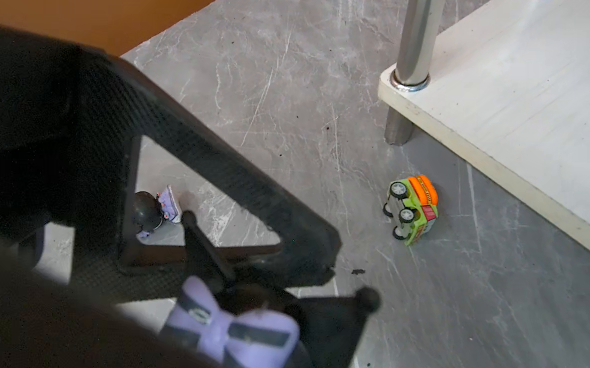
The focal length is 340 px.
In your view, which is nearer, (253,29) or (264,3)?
(253,29)

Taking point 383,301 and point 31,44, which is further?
point 383,301

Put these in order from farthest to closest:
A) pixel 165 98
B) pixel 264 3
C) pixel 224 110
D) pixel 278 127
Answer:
pixel 264 3 > pixel 224 110 > pixel 278 127 > pixel 165 98

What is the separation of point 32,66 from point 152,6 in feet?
1.777

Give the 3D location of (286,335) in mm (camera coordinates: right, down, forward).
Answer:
(-2, 27, 62)

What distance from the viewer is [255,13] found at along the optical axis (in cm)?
50.9

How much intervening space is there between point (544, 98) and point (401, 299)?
0.172m

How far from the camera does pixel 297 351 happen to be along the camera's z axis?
0.065 meters

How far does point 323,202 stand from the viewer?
0.318 m

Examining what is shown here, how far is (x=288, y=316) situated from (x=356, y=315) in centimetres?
1.3

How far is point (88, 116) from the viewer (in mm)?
81

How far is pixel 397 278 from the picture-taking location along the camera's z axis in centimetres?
27.3

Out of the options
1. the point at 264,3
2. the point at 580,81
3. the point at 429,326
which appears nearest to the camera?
the point at 429,326

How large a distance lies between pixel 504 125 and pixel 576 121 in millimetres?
44

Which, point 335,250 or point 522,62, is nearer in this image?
point 335,250

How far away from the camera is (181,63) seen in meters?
0.464

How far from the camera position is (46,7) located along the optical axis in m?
0.438

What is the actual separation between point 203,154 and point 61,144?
3.7cm

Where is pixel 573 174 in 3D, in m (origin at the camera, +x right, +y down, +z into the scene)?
(0.173, -0.004, 0.236)

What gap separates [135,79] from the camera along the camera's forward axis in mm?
82

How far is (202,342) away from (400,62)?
0.269 m

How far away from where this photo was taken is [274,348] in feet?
0.198

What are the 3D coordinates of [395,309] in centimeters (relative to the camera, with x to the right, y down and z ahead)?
(7.4, 9.0, 25.9)
